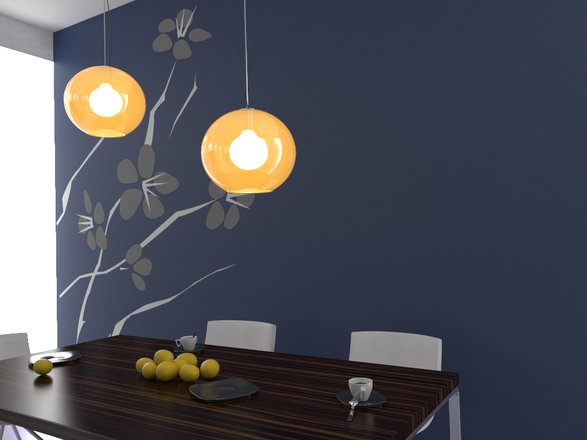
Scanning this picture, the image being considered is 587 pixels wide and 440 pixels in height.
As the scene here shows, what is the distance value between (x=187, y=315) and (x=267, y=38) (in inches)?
88.9

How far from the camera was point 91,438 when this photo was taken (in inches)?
59.7

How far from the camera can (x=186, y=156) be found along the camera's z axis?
4166 millimetres

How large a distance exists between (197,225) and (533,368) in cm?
258

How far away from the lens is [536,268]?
2.78 m

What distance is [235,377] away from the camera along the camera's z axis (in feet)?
6.83

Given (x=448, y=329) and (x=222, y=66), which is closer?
(x=448, y=329)

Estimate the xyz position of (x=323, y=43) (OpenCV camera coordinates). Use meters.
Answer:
(0.20, -1.22, 3.50)

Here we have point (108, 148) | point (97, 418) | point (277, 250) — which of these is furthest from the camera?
point (108, 148)

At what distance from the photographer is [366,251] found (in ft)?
10.9

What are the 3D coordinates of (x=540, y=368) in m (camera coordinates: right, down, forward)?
(1.34, 0.81, 2.76)

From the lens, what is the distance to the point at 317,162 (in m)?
3.51

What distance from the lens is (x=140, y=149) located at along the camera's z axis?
14.6 feet

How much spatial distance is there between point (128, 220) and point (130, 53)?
1.49 meters

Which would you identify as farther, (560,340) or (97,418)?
(560,340)

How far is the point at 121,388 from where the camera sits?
197cm

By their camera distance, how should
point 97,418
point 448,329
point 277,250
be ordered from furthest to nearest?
point 277,250, point 448,329, point 97,418

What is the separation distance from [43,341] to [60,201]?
4.86 feet

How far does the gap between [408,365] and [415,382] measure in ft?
2.71

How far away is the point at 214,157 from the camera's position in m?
1.79

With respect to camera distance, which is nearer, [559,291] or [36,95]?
[559,291]

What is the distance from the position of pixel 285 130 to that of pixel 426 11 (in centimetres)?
181

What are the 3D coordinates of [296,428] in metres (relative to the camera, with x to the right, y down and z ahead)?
(0.01, 0.62, 1.50)
